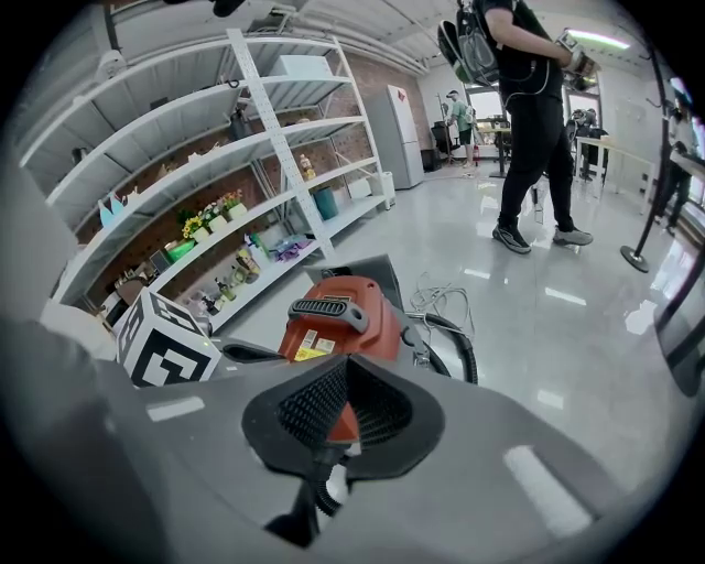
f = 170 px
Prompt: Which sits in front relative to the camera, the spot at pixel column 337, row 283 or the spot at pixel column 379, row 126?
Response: the spot at pixel column 337, row 283

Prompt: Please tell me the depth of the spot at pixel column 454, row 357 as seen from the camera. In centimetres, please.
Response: 50.3 centimetres

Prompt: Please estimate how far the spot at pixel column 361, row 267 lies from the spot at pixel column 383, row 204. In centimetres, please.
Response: 170.2 centimetres

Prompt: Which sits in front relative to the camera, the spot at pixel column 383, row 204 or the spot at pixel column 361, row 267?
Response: the spot at pixel column 361, row 267

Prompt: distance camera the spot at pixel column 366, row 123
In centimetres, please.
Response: 123.3 centimetres

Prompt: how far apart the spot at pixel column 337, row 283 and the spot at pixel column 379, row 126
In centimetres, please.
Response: 260.2 centimetres

